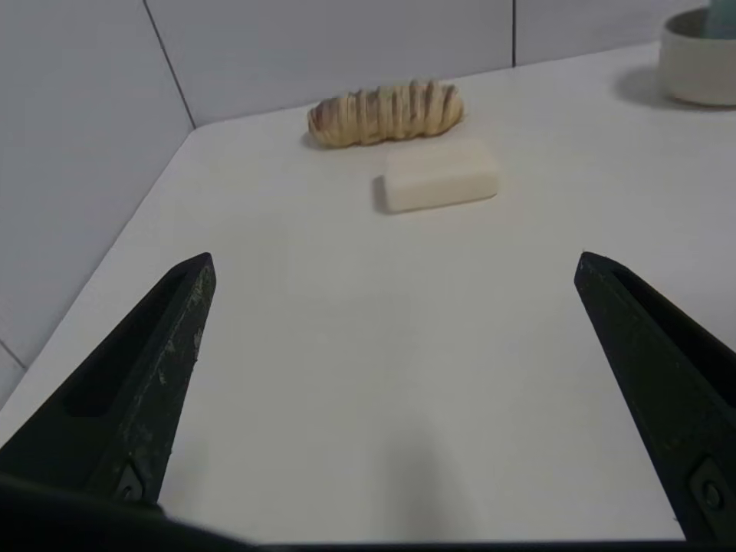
Say whether the surface at (696, 126) is located less than 60 cm from the camera that shot this. -> yes
Say whether the surface at (317, 452) is located less than 10 cm from the camera that shot this. -> no
Say whether the surface at (724, 386) is located less than 18 cm from the camera that shot this. -> yes
Say whether the surface at (525, 343) is located less than 14 cm from the camera that shot this. -> no
Say whether the surface at (710, 318) is located less than 50 cm from the camera that shot this. -> yes
Say whether the surface at (67, 88) is located less than 90 cm from the camera that shot this. -> yes
